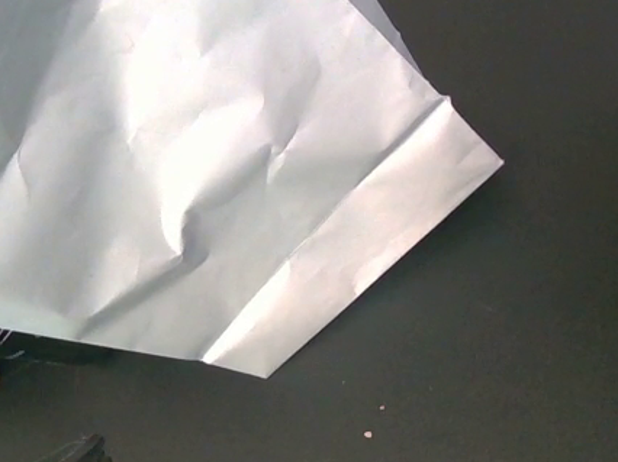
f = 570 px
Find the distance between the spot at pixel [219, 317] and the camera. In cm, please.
32.7 cm.
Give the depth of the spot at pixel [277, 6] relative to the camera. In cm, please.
22.6 cm.
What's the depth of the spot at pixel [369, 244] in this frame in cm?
32.7 cm.
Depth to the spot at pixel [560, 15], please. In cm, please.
35.9 cm.
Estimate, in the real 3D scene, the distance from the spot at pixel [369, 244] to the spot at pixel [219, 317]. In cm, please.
9.5 cm.
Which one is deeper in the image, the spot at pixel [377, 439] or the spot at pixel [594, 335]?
The spot at pixel [377, 439].
